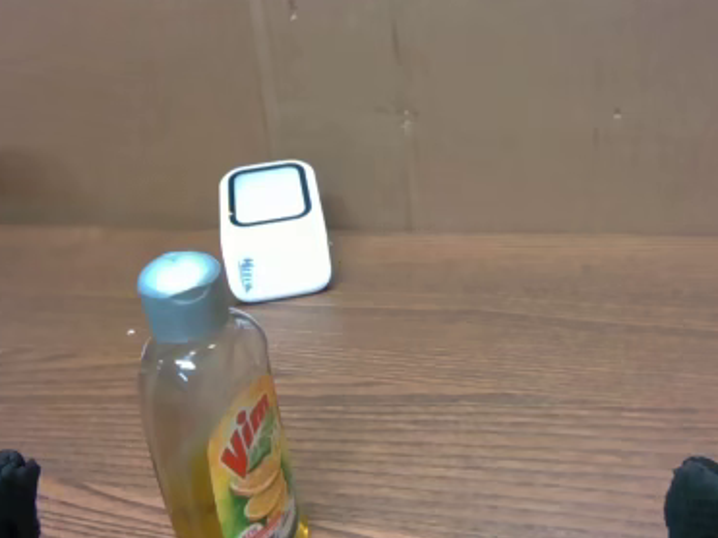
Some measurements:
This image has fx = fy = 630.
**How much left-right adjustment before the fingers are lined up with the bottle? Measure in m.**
0.060 meters to the left.

